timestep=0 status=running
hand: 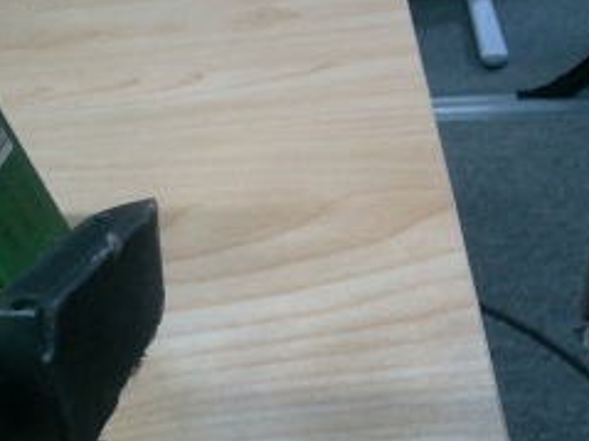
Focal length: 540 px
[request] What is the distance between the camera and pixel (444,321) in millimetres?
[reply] Pixel (444,321) sits about 147 millimetres away.
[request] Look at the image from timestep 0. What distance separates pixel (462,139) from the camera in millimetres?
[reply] Roughly 1050 millimetres from the viewpoint.
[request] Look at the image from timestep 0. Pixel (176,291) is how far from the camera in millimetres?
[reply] Close to 169 millimetres.
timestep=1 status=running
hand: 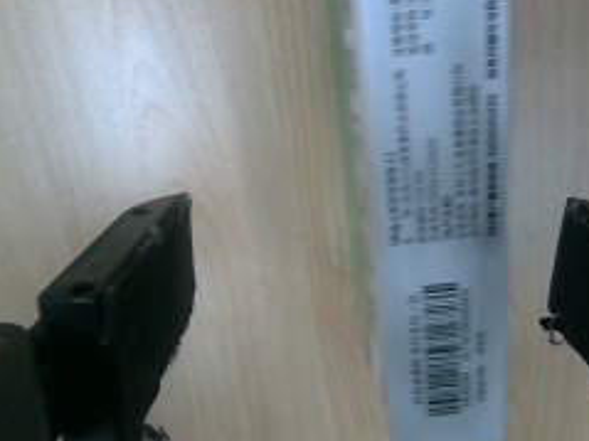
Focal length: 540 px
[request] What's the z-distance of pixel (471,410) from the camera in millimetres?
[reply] It's about 130 millimetres away.
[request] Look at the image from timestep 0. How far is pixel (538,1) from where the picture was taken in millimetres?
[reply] Close to 1429 millimetres.
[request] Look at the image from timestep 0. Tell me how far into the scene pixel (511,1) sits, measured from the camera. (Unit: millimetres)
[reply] The depth is 1440 millimetres.
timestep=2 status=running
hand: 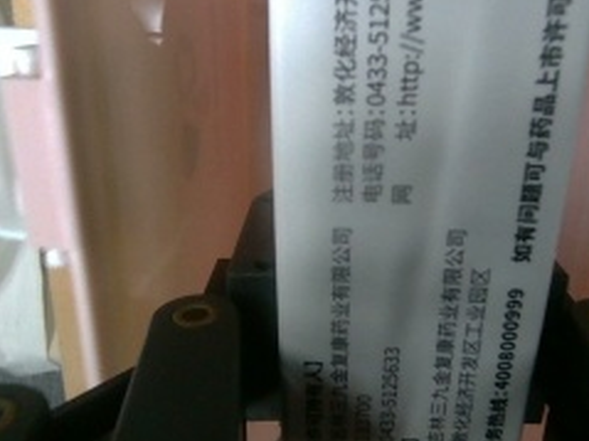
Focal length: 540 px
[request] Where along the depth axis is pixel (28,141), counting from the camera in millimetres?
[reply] Depth: 100 millimetres.
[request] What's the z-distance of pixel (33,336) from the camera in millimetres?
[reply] The camera is 327 millimetres from pixel (33,336).
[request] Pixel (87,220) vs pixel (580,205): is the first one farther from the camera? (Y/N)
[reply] N.
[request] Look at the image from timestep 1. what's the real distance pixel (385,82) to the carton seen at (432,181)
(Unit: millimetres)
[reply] Around 23 millimetres.
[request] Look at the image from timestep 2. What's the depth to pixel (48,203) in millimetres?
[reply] 103 millimetres, roughly.
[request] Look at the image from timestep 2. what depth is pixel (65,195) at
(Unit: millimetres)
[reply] Pixel (65,195) sits about 103 millimetres away.
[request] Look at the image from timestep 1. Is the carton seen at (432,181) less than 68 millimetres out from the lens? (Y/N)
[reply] N.
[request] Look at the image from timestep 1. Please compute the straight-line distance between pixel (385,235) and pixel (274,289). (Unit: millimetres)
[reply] The distance is about 116 millimetres.
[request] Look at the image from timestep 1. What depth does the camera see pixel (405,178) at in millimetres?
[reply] The camera is 109 millimetres from pixel (405,178).
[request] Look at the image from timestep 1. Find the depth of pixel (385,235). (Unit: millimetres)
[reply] The depth is 114 millimetres.
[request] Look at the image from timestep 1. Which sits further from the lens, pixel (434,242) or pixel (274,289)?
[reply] Pixel (274,289) is the more distant one.
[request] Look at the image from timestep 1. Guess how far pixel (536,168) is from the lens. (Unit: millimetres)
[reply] Pixel (536,168) sits about 205 millimetres away.
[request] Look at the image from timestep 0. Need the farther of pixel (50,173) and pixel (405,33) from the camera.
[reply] That's pixel (405,33).
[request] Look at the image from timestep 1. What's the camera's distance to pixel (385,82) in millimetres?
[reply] Its depth is about 102 millimetres.
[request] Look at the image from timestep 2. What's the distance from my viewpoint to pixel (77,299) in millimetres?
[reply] 112 millimetres from the camera.
